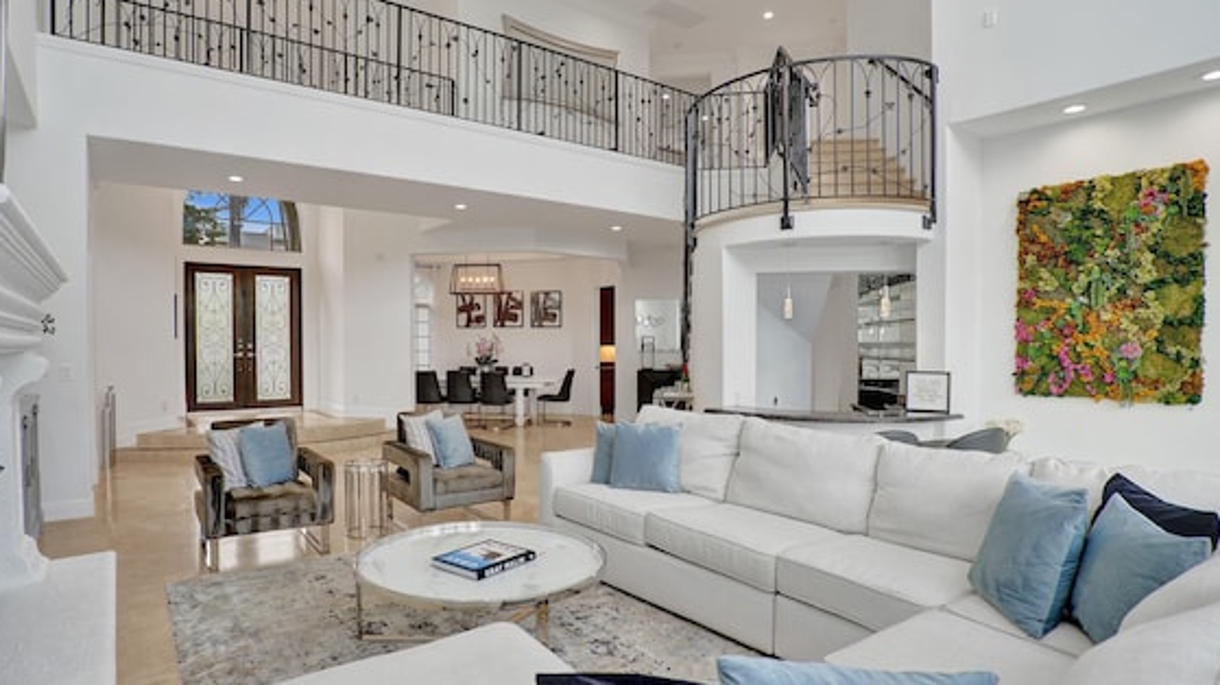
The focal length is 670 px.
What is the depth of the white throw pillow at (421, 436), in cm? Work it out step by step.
Opposite edges: (435, 410), (435, 463)
Actual size ≈ 37.4 cm
Apparent size = 463 − 410 = 53 px
Distance = focal length × actual size / apparent size = 670 × 37.4 / 53 = 472.8 cm
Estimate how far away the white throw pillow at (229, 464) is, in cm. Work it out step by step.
Opposite edges: (221, 429), (231, 490)
Actual size ≈ 38.4 cm
Apparent size = √((231 − 221)² + (490 − 429)²) = 62 px
Distance = focal length × actual size / apparent size = 670 × 38.4 / 62 = 415.0 cm
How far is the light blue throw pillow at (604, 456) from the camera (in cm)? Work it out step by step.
Opposite edges: (606, 422), (600, 484)
Actual size ≈ 38.0 cm
Apparent size = √((606 − 600)² + (484 − 422)²) = 62 px
Distance = focal length × actual size / apparent size = 670 × 38.0 / 62 = 410.6 cm
